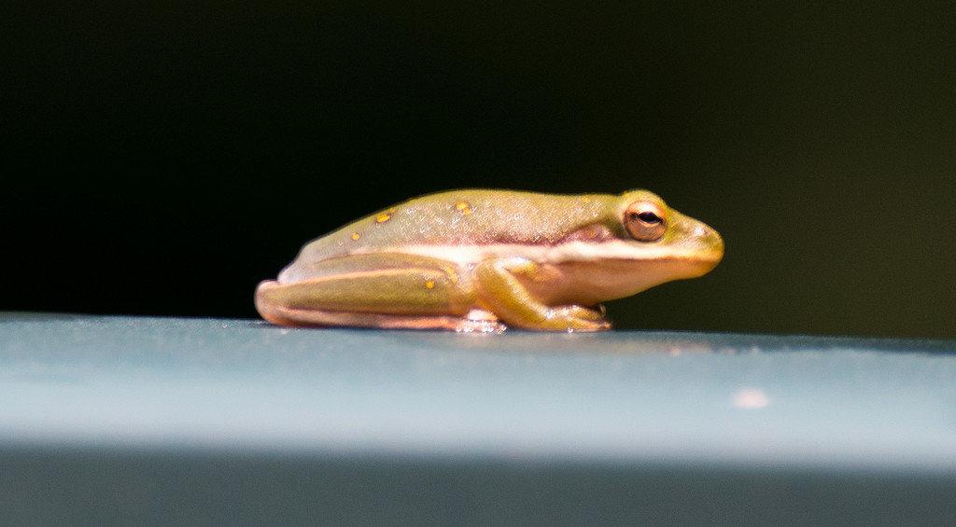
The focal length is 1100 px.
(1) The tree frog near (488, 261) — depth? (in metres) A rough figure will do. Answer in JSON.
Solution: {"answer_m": 0.10}
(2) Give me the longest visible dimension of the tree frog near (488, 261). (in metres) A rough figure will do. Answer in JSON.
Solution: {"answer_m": 0.04}
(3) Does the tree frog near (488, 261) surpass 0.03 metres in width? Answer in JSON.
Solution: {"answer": false}
